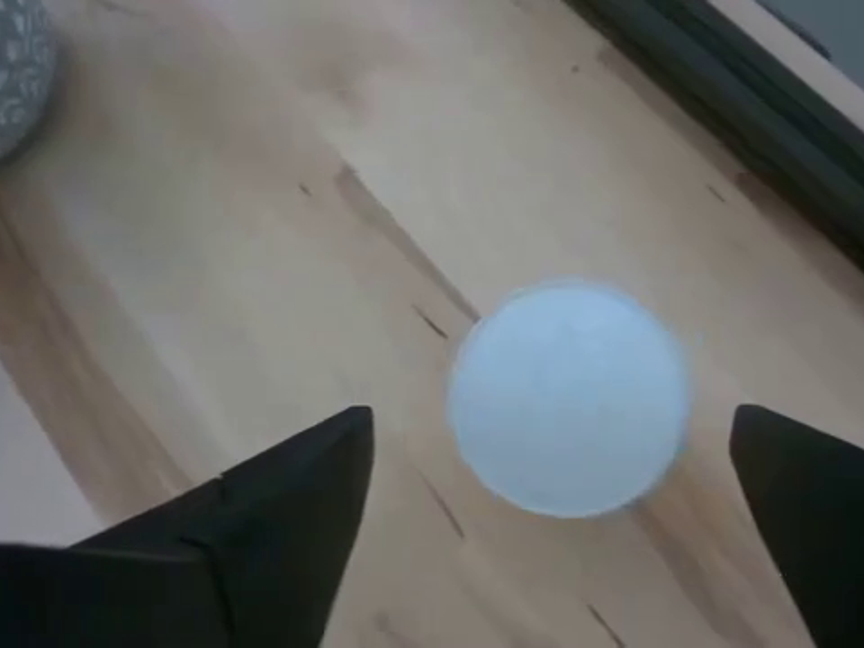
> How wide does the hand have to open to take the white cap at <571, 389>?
About 1.8 inches.
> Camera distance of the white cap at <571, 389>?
Somewhere near 4.5 inches.
